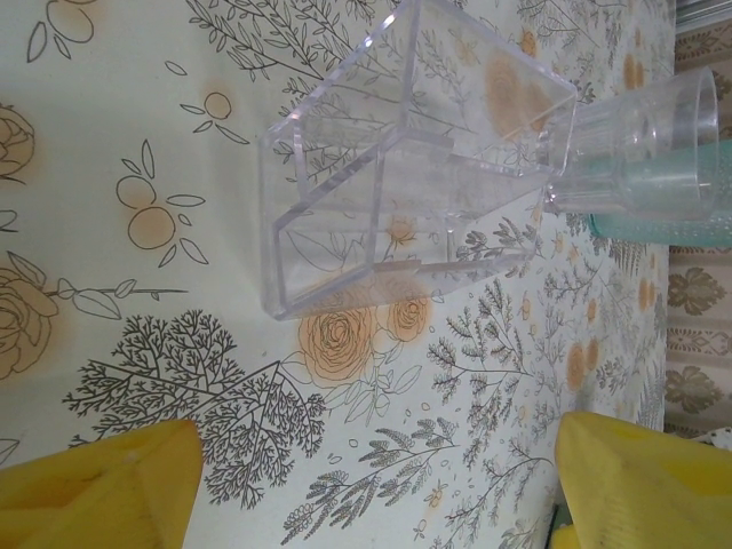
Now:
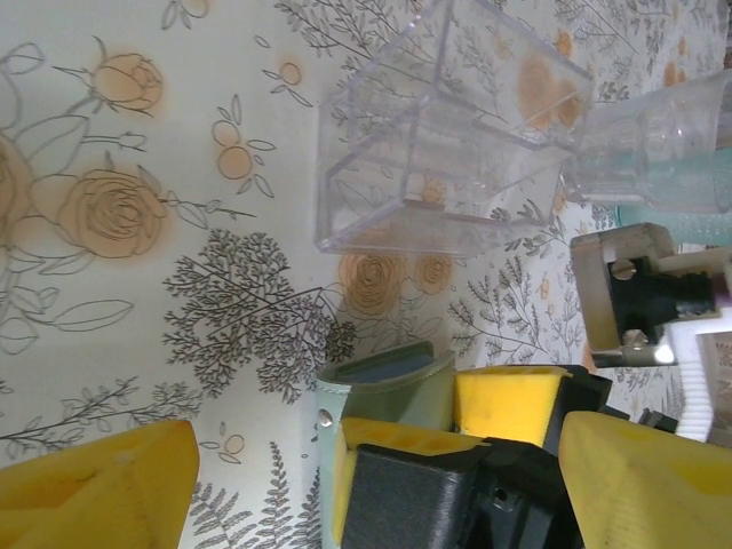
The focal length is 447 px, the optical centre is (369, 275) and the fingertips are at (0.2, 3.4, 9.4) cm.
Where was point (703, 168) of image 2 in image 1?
[680, 168]
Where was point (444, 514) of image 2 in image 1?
out of view
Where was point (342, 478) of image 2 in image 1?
out of view
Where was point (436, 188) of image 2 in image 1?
[405, 220]
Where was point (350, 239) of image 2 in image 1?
[311, 304]
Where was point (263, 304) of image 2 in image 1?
[206, 398]
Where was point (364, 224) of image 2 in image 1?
[328, 290]
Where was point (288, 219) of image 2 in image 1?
[230, 286]
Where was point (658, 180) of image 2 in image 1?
[635, 184]
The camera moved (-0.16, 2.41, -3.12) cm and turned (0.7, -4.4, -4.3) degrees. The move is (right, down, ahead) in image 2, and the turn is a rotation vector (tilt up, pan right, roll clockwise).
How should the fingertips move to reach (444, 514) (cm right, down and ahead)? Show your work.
In image 1: out of view, so can't triangulate
Depth ≈ 11.4 cm
Right of the camera = (x - centre x) · depth / focal length = (444 - 369) · 11.4 / 447 = 1.9 cm
Down from the camera = (y - centre y) · depth / focal length = (514 - 275) · 11.4 / 447 = 6.1 cm
From the fingertips = (right, down, depth) - fingertips = (1.9, 6.1, 11.4) - (0.2, 3.4, 9.4) = (1.7, 2.7, 2.0) cm
Is that point where the fingertips would close? no
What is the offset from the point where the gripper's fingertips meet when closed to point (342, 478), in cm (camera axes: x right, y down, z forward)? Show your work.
In image 1: out of view, so can't triangulate
Depth ≈ 13.7 cm
Right of the camera = (x - centre x) · depth / focal length = (342 - 369) · 13.7 / 447 = -0.8 cm
Down from the camera = (y - centre y) · depth / focal length = (478 - 275) · 13.7 / 447 = 6.2 cm
From the fingertips = (right, down, depth) - fingertips = (-0.8, 6.2, 13.7) - (0.2, 3.4, 9.4) = (-1.0, 2.8, 4.3) cm
Is that point where the fingertips would close? no
